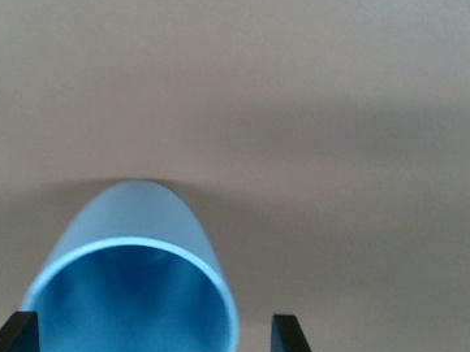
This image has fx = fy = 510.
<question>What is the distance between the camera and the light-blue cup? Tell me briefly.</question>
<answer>I'd estimate 264 millimetres.</answer>
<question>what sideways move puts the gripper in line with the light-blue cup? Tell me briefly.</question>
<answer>From here, 20 millimetres left.</answer>
